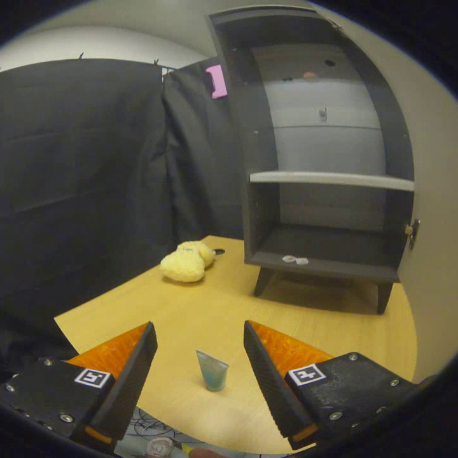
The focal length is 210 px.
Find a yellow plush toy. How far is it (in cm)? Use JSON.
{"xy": [184, 264], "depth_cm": 54.7}
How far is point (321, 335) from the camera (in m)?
0.320
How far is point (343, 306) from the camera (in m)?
0.386
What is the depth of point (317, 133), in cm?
46.1
